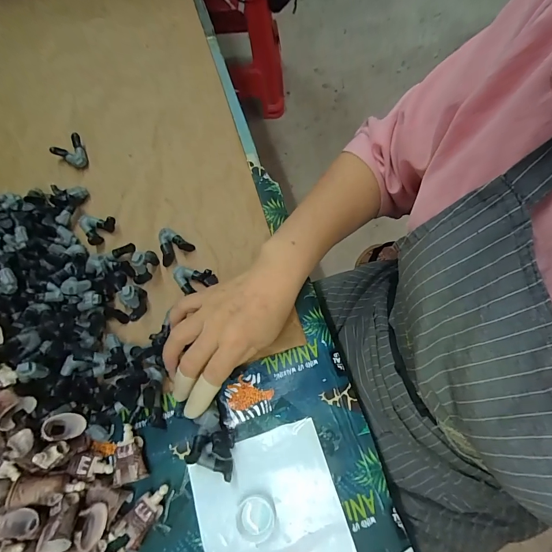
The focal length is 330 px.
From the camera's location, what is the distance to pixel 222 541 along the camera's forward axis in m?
0.274

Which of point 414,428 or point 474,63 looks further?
point 414,428

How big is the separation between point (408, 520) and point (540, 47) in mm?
454

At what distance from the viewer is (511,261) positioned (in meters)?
0.195

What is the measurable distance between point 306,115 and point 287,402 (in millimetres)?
1372

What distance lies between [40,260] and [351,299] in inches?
14.80

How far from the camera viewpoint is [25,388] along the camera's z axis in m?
0.308

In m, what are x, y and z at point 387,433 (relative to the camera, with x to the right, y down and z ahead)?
(0.126, 0.178, 0.360)

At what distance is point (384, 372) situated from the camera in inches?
14.14

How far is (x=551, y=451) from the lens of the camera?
0.170 metres

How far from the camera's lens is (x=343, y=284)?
0.483m

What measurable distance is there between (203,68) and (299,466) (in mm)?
538

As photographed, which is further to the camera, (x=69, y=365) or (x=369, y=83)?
(x=369, y=83)

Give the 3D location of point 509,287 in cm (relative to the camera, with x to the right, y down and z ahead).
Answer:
(14.3, 0.7, 19.5)

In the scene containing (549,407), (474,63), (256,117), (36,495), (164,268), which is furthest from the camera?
(256,117)

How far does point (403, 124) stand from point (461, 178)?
0.107 m

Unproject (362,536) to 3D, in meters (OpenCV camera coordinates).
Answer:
(0.074, 0.222, 0.269)

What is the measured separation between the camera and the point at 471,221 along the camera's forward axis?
21.2cm

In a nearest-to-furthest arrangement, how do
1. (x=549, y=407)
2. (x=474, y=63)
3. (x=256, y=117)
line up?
(x=549, y=407), (x=474, y=63), (x=256, y=117)

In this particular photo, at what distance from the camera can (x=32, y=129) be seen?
440mm

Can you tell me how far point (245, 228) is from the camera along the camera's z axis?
375mm

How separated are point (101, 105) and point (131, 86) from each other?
4.9 cm

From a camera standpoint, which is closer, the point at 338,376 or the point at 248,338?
the point at 248,338
